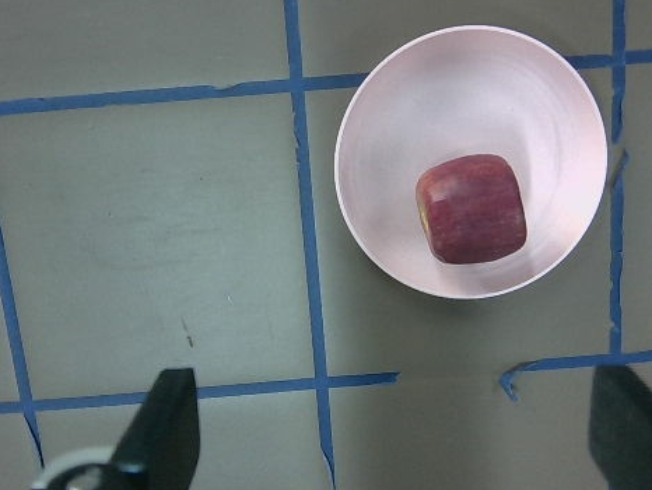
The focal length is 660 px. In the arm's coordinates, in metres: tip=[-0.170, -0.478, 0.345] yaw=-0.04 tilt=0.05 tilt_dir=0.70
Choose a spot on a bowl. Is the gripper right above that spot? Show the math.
Bowl: at (463, 90)
Where the gripper would land: (354, 202)
Error right in the picture ~ 0.082 m
Error up in the picture ~ 0.079 m
Picture right, in the arm's axes = (cos(yaw), sin(yaw)) = (cos(-0.04), sin(-0.04)) = (0.999, -0.040)
Picture up, in the arm's axes = (-sin(yaw), cos(yaw)) = (0.040, 0.999)
Move = error right * picture right + error up * picture up = 0.082 * (0.999, -0.040) + 0.079 * (0.040, 0.999) = (0.085, 0.076) m
New position = tip + move = (-0.170, -0.478) + (0.085, 0.076) = (-0.085, -0.402) m
Distance to move = sqrt(0.085**2 + 0.076**2) = 0.114 m
Lined up (within 0.02 m)? 0.114 >= 0.02, so no
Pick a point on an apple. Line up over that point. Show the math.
Apple: at (469, 195)
Where the gripper would land: (354, 202)
Error right in the picture ~ 0.073 m
Error up in the picture ~ 0.011 m
Picture right, in the arm's axes = (cos(yaw), sin(yaw)) = (cos(-0.04), sin(-0.04)) = (0.999, -0.040)
Picture up, in the arm's axes = (-sin(yaw), cos(yaw)) = (0.040, 0.999)
Move = error right * picture right + error up * picture up = 0.073 * (0.999, -0.040) + 0.011 * (0.040, 0.999) = (0.073, 0.008) m
New position = tip + move = (-0.170, -0.478) + (0.073, 0.008) = (-0.097, -0.470) m
Distance to move = sqrt(0.073**2 + 0.008**2) = 0.073 m
Lined up before the move (within 0.02 m)? 0.073 >= 0.02, so no
